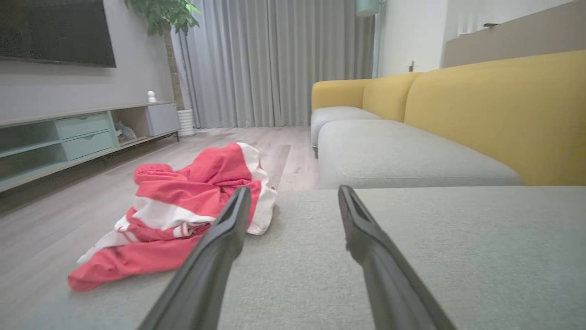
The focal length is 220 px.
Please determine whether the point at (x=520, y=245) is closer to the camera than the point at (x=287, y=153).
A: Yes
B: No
A
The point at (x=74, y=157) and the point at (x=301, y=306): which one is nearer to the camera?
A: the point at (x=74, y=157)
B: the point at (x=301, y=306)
B
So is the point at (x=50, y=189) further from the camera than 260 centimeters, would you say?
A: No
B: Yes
A
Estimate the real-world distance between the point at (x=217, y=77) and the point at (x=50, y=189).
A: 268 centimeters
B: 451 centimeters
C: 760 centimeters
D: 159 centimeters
A
